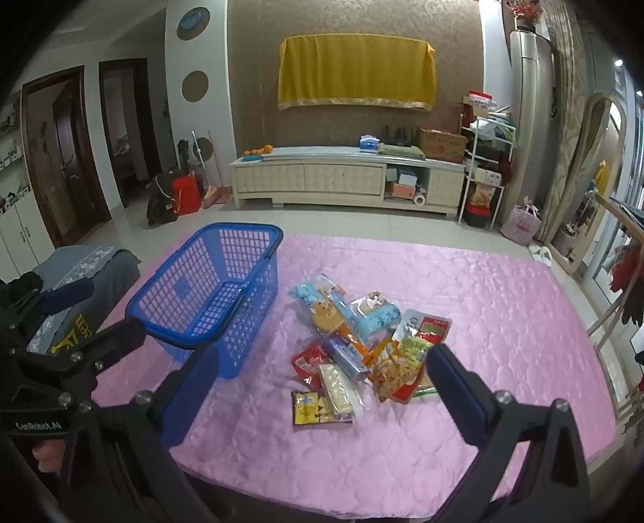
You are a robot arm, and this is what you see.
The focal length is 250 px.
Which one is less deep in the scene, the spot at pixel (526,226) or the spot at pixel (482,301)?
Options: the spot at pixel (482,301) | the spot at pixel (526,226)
the spot at pixel (482,301)
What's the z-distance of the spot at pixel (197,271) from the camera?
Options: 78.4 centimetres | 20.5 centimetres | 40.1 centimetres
40.1 centimetres
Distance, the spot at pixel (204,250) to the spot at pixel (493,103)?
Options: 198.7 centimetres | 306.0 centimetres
198.7 centimetres
